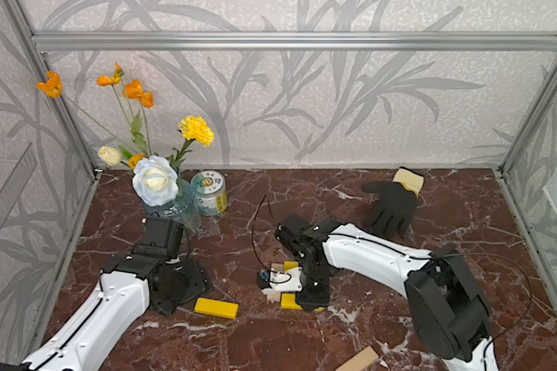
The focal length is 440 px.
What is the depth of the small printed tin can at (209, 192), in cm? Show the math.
True span ≈ 12.3 cm
Opposite edges: (209, 168), (209, 217)
Apparent span = 217 − 168 = 49 px
Distance from the camera = focal length × true span / apparent span = 440 × 12.3 / 49 = 110.4 cm
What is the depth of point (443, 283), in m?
0.62
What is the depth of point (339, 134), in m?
1.20
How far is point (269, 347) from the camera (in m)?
0.91
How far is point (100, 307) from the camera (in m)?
0.53
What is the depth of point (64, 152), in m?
1.15
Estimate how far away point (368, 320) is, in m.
0.95
